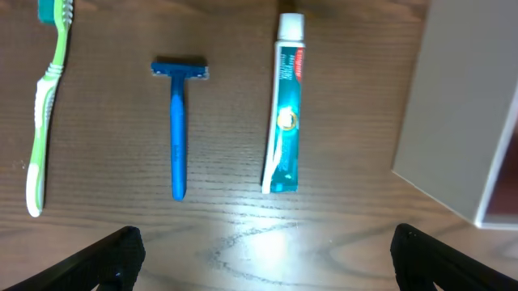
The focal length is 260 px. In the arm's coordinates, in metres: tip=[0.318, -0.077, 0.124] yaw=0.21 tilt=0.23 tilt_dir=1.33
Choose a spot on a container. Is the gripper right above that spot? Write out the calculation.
Container: pixel (461, 106)
Where the gripper would land: (243, 146)
Gap right in the image ~ 0.137 m
Gap up in the image ~ 0.040 m
Image right, in the arm's axes = (cos(yaw), sin(yaw)) = (cos(0.21), sin(0.21)) = (0.978, 0.208)
Image up, in the arm's axes = (-sin(yaw), cos(yaw)) = (-0.208, 0.978)
Move = gap right * image right + gap up * image up = 0.137 * (0.978, 0.208) + 0.040 * (-0.208, 0.978) = (0.126, 0.068) m
Goal = tip + move = (0.318, -0.077) + (0.126, 0.068) = (0.444, -0.009) m
Length of the move = sqrt(0.126**2 + 0.068**2) = 0.143 m
Lined up (within 0.02 m)? 0.143 >= 0.02, so no
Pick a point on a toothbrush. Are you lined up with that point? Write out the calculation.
Toothbrush: pixel (44, 106)
Where the gripper would land: (243, 146)
Gap right in the image ~ -0.151 m
Gap up in the image ~ 0.035 m
Image right, in the arm's axes = (cos(yaw), sin(yaw)) = (cos(0.21), sin(0.21)) = (0.978, 0.208)
Image up, in the arm's axes = (-sin(yaw), cos(yaw)) = (-0.208, 0.978)
Move = gap right * image right + gap up * image up = -0.151 * (0.978, 0.208) + 0.035 * (-0.208, 0.978) = (-0.155, 0.003) m
Goal = tip + move = (0.318, -0.077) + (-0.155, 0.003) = (0.163, -0.074) m
Length of the move = sqrt((-0.155)**2 + 0.003**2) = 0.155 m
Lined up (within 0.02 m)? 0.155 >= 0.02, so no
